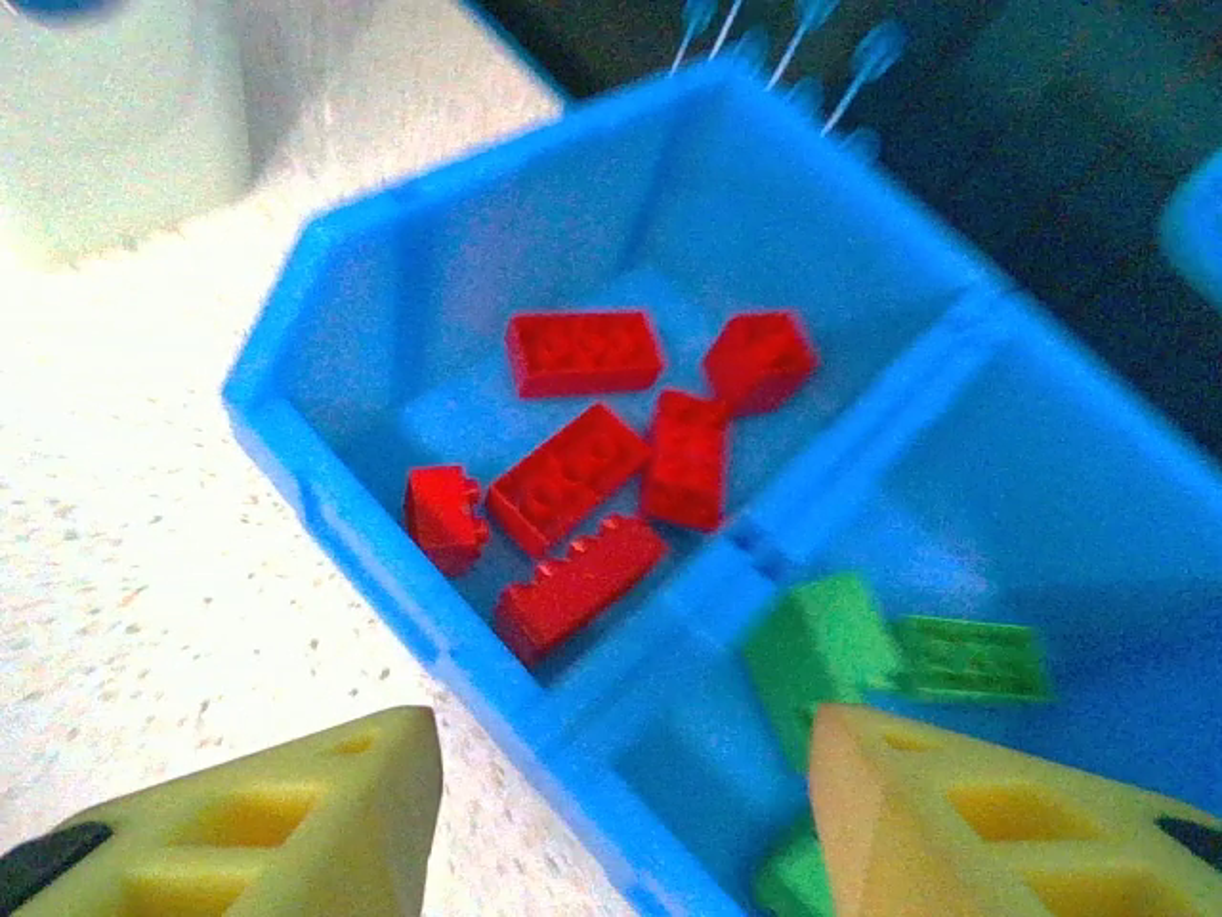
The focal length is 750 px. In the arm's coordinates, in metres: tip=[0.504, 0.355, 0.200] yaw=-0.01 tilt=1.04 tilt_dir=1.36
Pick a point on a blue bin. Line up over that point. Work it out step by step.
Blue bin: at (316, 411)
Going straight down, the gripper lands at: (448, 850)
Gap right in the image ≈ -0.065 m
Gap up in the image ≈ 0.135 m
Image right, in the arm's axes = (cos(yaw), sin(yaw)) = (cos(-0.01), sin(-0.01)) = (1.000, -0.010)
Image up, in the arm's axes = (-sin(yaw), cos(yaw)) = (0.010, 1.000)
Move = gap right × image right + gap up × image up = -0.065 × (1.000, -0.010) + 0.135 × (0.010, 1.000) = (-0.064, 0.136) m
New position = tip + move = (0.504, 0.355) + (-0.064, 0.136) = (0.440, 0.491) m
Distance to move = √((-0.064)² + 0.136²) = 0.150 m
Lined up already (within 0.02 m)? 0.150 ≥ 0.02, so no
